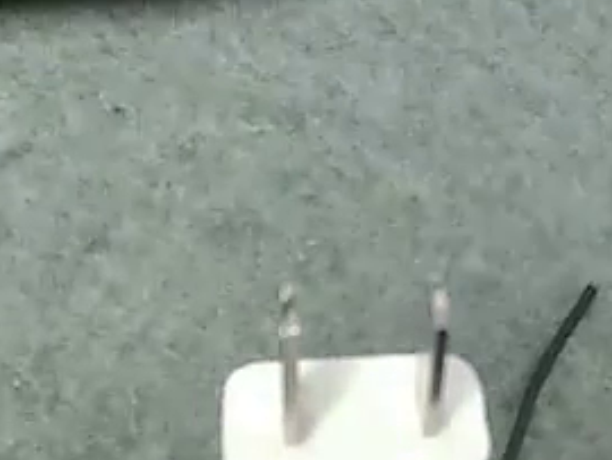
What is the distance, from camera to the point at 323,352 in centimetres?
38.5

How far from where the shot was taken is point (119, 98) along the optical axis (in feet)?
1.34

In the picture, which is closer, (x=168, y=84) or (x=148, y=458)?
(x=148, y=458)

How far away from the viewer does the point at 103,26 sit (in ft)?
1.37

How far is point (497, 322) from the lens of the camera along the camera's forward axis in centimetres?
40.6

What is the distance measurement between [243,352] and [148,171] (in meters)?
0.08

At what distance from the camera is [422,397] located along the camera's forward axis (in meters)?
0.10

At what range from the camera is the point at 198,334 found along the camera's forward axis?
0.38m

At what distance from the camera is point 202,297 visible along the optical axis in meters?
0.38

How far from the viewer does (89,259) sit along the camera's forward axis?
380 mm

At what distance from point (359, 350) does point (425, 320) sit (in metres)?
0.03

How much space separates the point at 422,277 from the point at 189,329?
9.5cm

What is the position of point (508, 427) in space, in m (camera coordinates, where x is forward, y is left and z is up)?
(0.390, -0.079, -0.077)

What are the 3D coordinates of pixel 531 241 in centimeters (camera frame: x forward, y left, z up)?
(42.5, -9.5, -0.4)

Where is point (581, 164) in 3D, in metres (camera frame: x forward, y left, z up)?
(0.446, -0.122, 0.029)

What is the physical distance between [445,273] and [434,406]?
317mm

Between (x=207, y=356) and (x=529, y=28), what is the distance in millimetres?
216

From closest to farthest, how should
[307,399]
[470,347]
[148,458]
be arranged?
1. [307,399]
2. [148,458]
3. [470,347]

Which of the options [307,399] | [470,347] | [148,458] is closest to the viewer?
[307,399]

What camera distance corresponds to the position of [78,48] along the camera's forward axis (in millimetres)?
412

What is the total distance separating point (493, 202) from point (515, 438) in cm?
10.2

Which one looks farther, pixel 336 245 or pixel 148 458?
pixel 336 245
